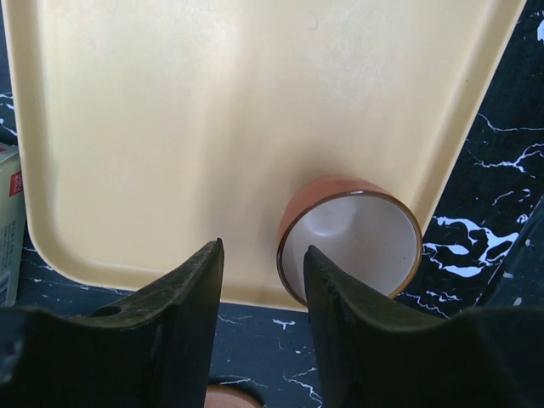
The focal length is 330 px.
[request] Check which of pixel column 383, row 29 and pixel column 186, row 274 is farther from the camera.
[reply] pixel column 383, row 29
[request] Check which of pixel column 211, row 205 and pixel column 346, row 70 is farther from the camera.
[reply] pixel column 211, row 205
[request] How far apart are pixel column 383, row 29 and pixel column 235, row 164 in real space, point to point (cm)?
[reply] ~9.8 centimetres
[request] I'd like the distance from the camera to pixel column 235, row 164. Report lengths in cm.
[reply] ~18.2 centimetres
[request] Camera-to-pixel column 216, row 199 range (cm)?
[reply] ~19.0 centimetres
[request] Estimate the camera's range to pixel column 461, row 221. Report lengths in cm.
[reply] ~20.7 centimetres
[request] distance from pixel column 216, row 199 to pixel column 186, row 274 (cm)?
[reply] ~9.2 centimetres
